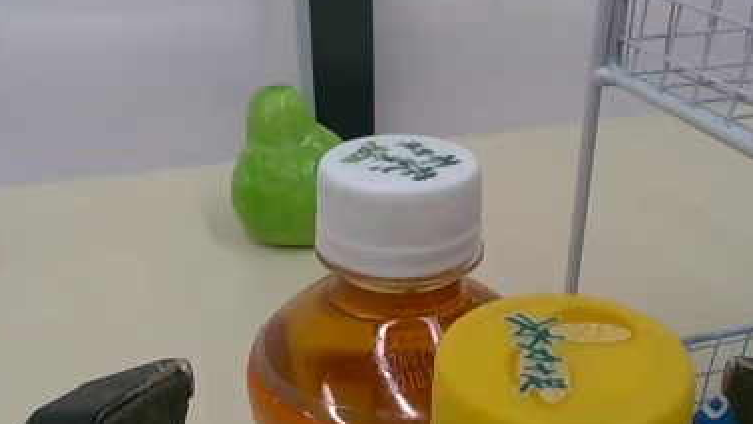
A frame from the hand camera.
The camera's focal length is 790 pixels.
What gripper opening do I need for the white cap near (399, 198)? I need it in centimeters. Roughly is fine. 3
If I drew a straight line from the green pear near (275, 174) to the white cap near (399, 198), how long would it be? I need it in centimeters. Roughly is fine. 31
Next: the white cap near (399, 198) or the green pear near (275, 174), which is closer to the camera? white cap
